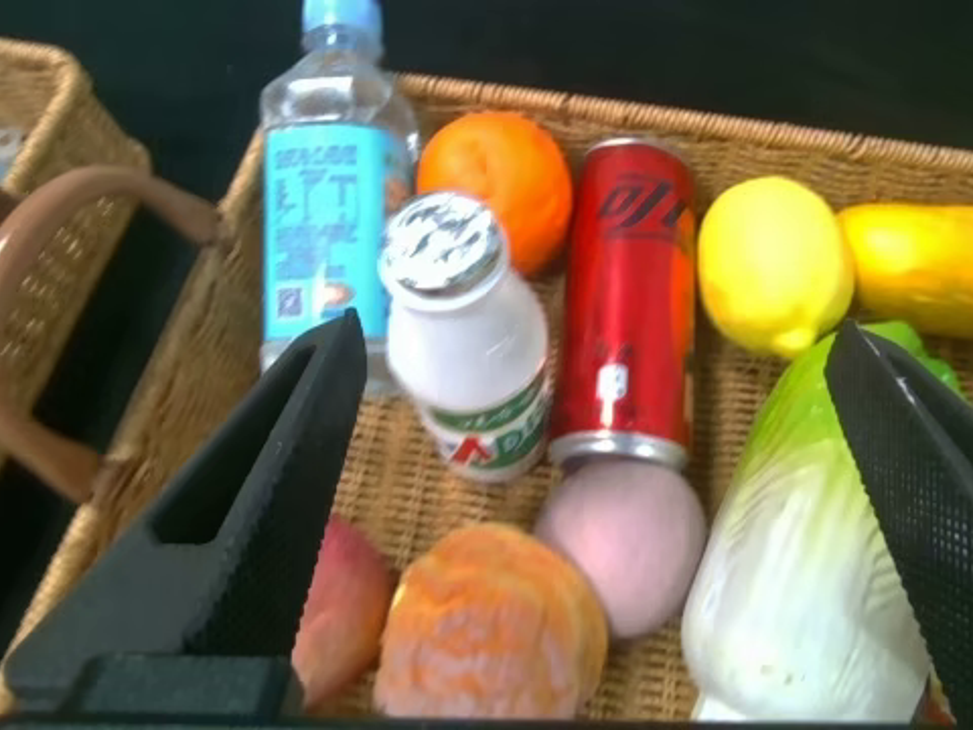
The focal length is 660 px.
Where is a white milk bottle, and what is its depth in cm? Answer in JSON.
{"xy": [467, 321], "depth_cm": 17.5}
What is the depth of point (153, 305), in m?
0.333
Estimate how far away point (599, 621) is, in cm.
21.8
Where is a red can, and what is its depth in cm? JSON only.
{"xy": [621, 408], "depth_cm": 24.5}
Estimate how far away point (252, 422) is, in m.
0.096
